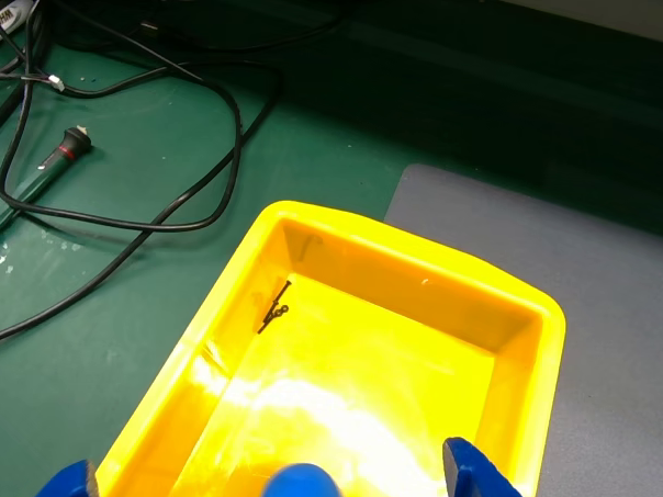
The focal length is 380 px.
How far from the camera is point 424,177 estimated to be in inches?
10.67

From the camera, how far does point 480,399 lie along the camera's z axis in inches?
7.79

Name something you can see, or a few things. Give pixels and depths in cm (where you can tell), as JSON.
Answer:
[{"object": "yellow bin", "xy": [419, 247], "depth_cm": 18.7}, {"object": "blue ball", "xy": [302, 490]}]

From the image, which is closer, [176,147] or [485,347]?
[485,347]

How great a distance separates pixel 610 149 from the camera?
0.915 feet

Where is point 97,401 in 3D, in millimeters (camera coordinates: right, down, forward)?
(-126, 82, 203)

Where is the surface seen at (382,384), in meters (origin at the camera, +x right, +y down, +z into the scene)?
(0.027, 0.073, 0.203)

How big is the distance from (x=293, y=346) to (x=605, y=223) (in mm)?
214

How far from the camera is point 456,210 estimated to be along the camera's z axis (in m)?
0.26

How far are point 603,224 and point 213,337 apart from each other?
0.25 metres

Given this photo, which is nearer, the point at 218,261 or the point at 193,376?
the point at 193,376

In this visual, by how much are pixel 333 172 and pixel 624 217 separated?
194 mm

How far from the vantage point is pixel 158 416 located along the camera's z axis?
6.13 inches

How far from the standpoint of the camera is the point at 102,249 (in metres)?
0.25

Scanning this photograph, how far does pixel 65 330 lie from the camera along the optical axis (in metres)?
0.22

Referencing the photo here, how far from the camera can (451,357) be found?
208 millimetres

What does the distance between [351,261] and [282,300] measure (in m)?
0.05
